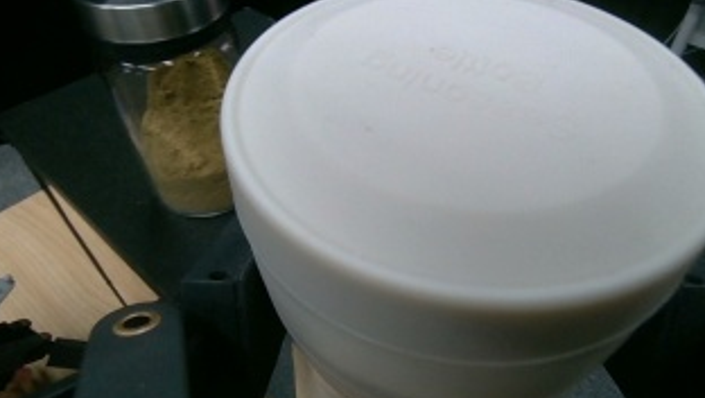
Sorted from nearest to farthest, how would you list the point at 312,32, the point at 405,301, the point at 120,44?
the point at 405,301
the point at 312,32
the point at 120,44

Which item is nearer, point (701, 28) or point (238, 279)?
point (238, 279)

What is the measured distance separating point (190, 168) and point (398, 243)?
199mm

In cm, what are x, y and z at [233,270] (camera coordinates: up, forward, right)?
(-1.1, 7.4, -1.7)

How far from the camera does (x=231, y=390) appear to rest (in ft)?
0.252

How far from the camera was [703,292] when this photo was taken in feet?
0.216

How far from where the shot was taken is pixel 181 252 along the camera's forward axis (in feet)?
0.803

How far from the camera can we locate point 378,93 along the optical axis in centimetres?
6.1

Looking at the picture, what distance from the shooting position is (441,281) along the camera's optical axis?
4.6cm

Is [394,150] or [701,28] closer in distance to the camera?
[394,150]

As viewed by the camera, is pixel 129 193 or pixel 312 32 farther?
pixel 129 193

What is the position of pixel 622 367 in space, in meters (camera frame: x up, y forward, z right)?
(-0.028, 0.077, 0.044)

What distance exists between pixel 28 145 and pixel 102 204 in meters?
0.085

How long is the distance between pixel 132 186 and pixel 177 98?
9.7 centimetres

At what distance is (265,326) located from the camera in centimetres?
8.0

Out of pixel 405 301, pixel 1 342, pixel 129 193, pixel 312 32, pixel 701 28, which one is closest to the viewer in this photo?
pixel 405 301

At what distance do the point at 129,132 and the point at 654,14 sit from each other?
2255 mm

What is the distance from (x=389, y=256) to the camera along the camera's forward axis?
47 millimetres

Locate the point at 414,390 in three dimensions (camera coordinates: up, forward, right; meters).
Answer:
(-0.023, 0.058, 0.007)

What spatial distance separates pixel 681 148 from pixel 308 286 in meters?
0.046

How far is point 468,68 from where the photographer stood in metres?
0.064

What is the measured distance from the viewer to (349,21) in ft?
0.234

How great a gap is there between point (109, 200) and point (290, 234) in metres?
0.256
